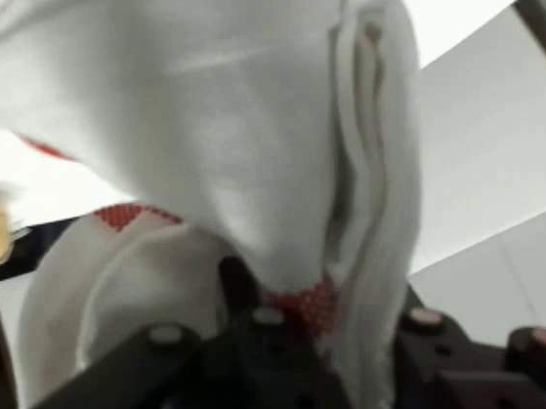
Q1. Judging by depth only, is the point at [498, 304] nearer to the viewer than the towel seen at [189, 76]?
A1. No.

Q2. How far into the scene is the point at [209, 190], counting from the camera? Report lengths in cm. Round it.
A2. 14

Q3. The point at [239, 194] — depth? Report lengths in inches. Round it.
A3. 6

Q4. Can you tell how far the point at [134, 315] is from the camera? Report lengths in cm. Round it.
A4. 14

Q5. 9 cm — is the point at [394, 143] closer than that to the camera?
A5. No.

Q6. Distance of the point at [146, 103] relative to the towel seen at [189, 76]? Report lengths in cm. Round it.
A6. 1

